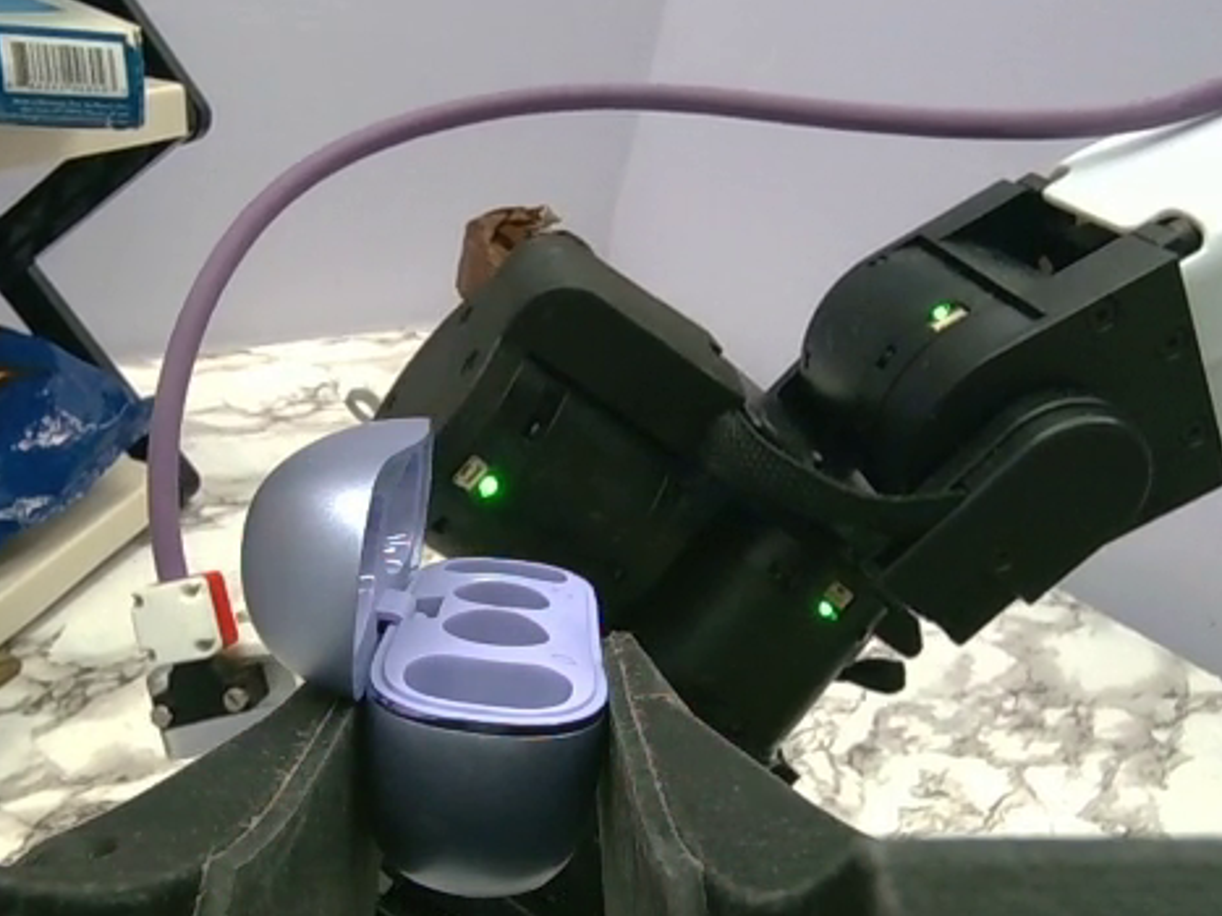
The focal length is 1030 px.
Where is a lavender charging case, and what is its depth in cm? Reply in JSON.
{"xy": [469, 655], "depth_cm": 11.8}
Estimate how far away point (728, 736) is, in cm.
22.8
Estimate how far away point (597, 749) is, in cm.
11.3
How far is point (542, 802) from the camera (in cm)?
10.8
